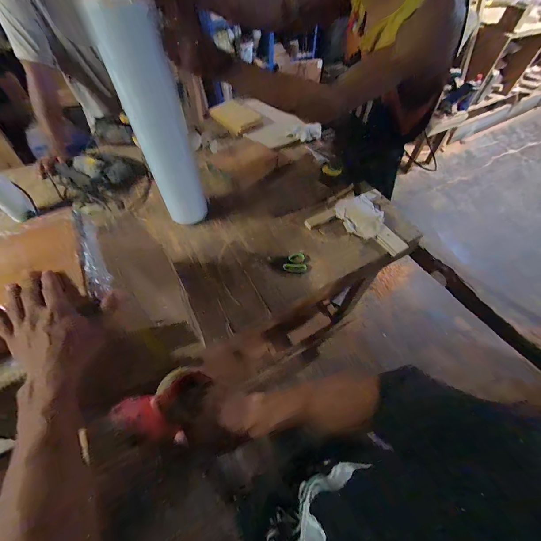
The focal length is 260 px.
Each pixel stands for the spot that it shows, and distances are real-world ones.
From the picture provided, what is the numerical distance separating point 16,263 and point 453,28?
999 millimetres

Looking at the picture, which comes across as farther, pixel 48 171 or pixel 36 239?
pixel 48 171

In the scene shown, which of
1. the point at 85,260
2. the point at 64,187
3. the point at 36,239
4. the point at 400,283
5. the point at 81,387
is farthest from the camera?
the point at 64,187

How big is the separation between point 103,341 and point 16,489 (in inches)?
6.17

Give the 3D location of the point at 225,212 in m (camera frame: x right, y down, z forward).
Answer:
(-0.148, -0.188, 0.837)

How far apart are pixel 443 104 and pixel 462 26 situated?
176.7 centimetres

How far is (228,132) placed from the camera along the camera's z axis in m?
1.072

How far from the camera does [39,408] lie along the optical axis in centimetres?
27.4

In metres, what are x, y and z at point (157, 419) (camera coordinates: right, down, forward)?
(-0.160, 0.211, 0.363)

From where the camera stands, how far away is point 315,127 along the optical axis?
1064 mm

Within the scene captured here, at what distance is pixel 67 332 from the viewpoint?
329 mm

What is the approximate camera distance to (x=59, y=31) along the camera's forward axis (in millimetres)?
944

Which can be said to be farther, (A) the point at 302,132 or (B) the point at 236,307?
(A) the point at 302,132

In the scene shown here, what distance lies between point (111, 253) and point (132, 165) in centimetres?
61.7

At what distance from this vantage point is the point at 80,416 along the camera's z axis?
0.968 feet

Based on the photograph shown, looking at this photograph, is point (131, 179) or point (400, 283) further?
point (131, 179)

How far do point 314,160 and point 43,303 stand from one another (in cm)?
97.1

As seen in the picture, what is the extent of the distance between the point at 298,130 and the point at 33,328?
3.488 feet

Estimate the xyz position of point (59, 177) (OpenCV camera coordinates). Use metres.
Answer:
(-0.721, -0.316, 0.876)

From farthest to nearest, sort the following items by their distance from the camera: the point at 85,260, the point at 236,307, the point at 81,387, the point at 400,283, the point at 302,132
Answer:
1. the point at 302,132
2. the point at 400,283
3. the point at 236,307
4. the point at 85,260
5. the point at 81,387

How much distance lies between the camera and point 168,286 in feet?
1.762

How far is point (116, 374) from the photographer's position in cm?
35.1

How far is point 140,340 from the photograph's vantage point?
1.313ft
